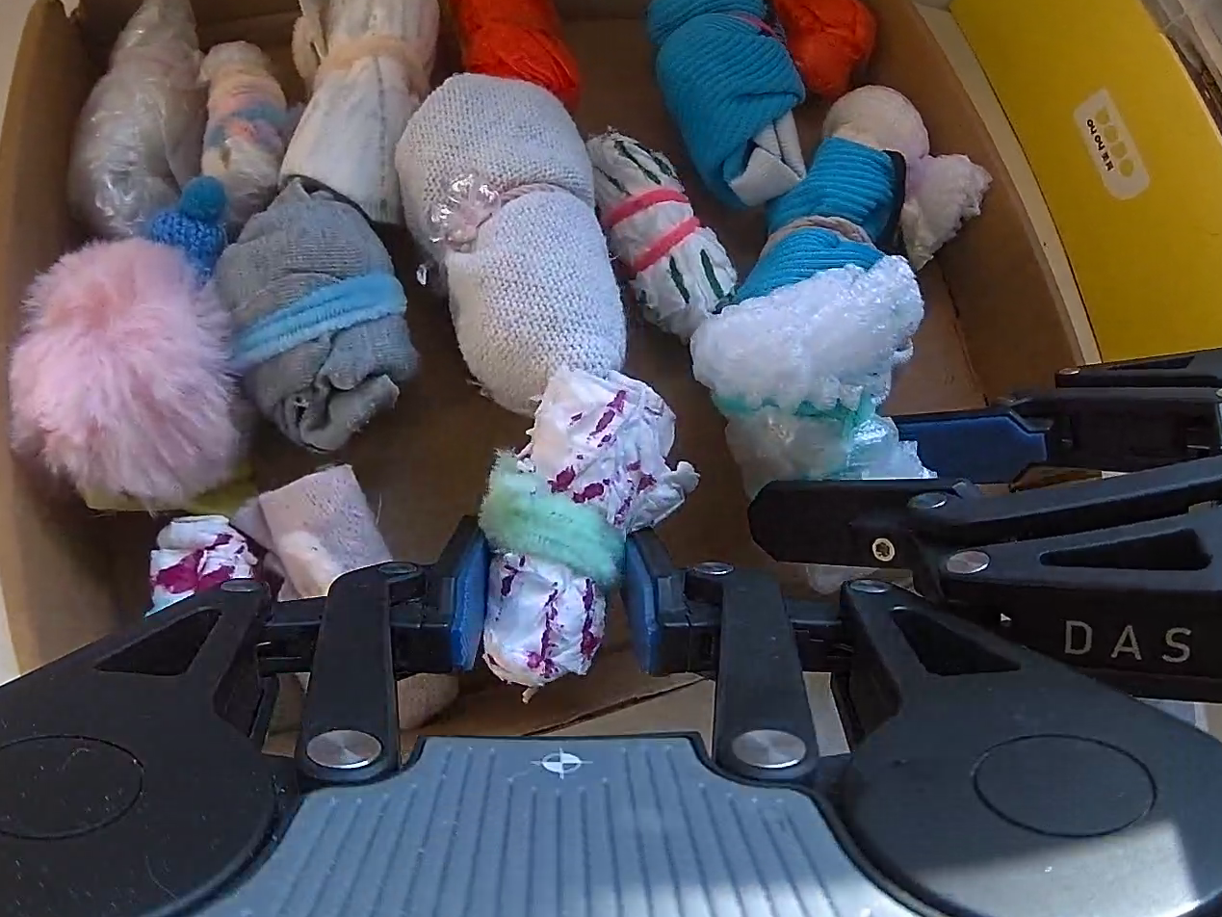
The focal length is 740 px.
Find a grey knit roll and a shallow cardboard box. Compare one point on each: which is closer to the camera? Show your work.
Grey knit roll: at (505, 238), depth ≈ 16.6 cm
Shallow cardboard box: at (10, 220), depth ≈ 13.8 cm
Comparison: 13.8 < 16.6
Closer to the camera: shallow cardboard box
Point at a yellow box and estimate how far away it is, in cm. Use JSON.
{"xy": [1112, 131], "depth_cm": 26.3}
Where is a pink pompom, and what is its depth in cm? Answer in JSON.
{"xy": [118, 381], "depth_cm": 13.2}
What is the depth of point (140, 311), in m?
0.14
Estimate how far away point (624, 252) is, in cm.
21.1
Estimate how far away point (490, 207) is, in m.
0.17
